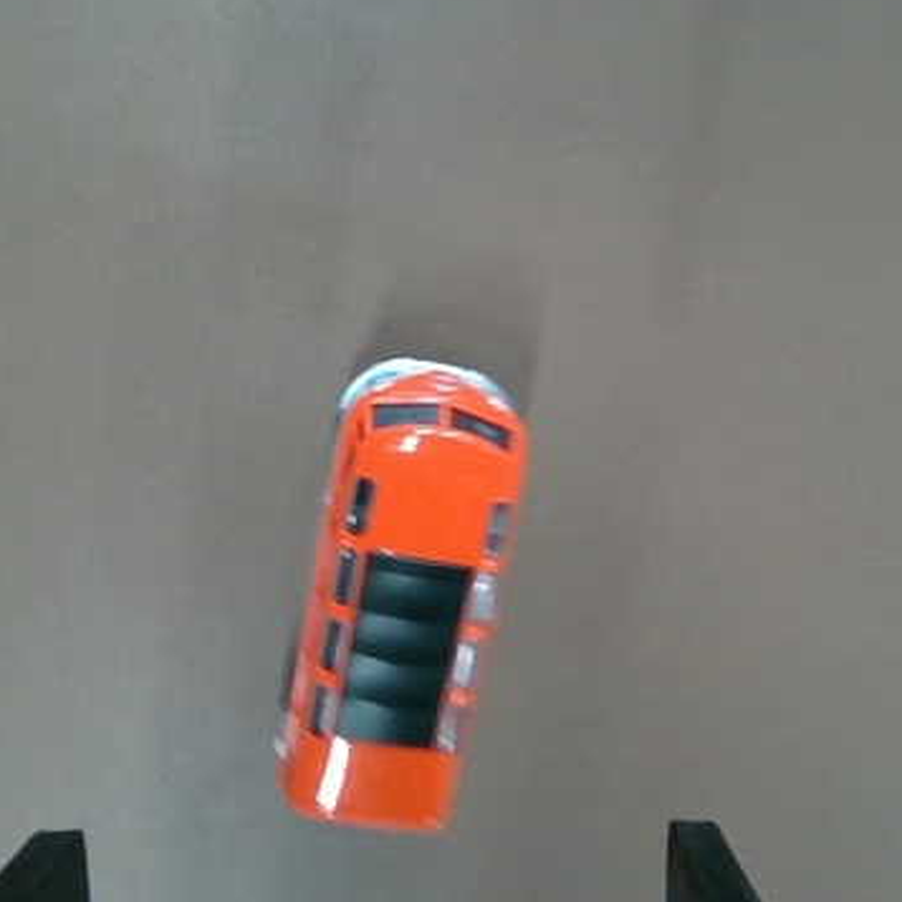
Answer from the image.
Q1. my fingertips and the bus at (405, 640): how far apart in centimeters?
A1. 8.8 cm

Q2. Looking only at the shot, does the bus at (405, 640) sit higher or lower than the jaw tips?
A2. higher

